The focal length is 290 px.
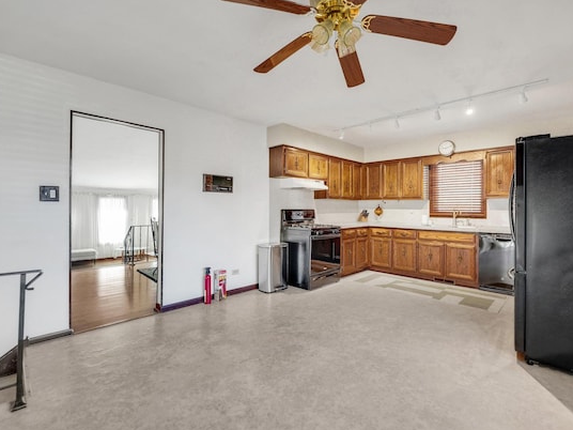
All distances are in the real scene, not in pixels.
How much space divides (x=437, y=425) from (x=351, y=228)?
13.1 ft

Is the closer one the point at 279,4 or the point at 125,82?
the point at 279,4

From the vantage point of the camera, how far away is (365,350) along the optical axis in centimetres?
267

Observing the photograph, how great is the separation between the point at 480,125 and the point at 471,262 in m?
2.30

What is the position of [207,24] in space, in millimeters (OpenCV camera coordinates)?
(-594, -1464, 2240)

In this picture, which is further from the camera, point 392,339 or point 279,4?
point 392,339

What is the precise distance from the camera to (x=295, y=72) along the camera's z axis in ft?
9.73

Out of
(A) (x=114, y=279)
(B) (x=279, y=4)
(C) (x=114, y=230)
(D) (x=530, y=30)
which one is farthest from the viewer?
(C) (x=114, y=230)

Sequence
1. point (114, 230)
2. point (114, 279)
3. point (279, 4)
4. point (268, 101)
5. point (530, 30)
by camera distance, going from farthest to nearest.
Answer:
point (114, 230)
point (114, 279)
point (268, 101)
point (530, 30)
point (279, 4)

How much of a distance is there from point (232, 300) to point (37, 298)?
213cm

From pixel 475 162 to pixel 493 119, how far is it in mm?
938

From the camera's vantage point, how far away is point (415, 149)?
5.73m

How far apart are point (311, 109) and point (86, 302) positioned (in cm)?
415

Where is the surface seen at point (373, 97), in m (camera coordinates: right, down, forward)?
(1.12, -1.50, 3.63)

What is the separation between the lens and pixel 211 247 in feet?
14.0

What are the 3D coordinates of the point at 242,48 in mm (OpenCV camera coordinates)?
(-384, -1472, 2572)

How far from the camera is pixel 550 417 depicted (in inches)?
68.7

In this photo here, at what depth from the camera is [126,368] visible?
2482 millimetres

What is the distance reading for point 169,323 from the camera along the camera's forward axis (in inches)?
135

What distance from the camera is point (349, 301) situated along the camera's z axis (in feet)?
13.5

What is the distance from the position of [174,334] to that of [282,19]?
309 cm

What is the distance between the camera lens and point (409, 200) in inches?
237
